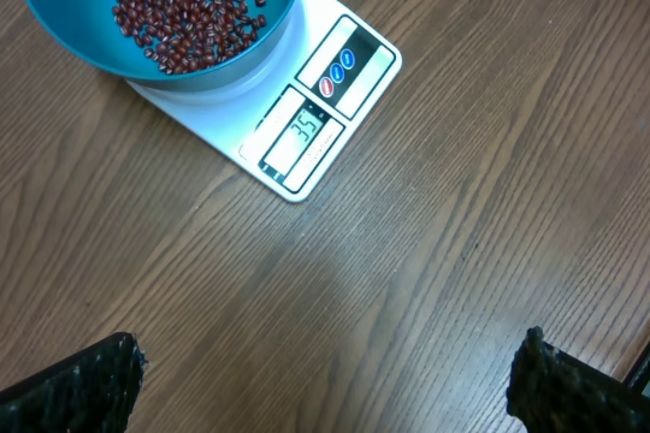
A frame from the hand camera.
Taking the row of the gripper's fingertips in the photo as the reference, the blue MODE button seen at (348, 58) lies above it.
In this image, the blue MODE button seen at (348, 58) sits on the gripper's right.
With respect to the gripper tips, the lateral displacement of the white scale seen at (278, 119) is 4 centimetres to the left.
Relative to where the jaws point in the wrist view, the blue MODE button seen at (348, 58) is 5 centimetres up.
